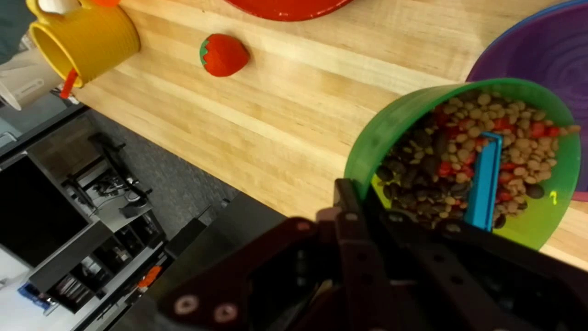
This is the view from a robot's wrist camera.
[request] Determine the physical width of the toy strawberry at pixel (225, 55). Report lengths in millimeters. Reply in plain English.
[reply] The width across the toy strawberry at pixel (225, 55) works out to 49 millimeters.
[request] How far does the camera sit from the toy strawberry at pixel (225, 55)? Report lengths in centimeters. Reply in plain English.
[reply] The toy strawberry at pixel (225, 55) sits 35.0 centimeters from the camera.
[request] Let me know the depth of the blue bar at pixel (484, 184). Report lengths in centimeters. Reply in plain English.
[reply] The blue bar at pixel (484, 184) appears at a camera distance of 17.0 centimeters.
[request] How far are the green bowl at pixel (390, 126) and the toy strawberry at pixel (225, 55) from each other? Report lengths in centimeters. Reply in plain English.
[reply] The straight-line distance between the green bowl at pixel (390, 126) and the toy strawberry at pixel (225, 55) is 25.0 centimeters.
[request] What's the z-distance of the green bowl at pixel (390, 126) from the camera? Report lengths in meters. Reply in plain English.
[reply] The green bowl at pixel (390, 126) sits 0.152 meters from the camera.
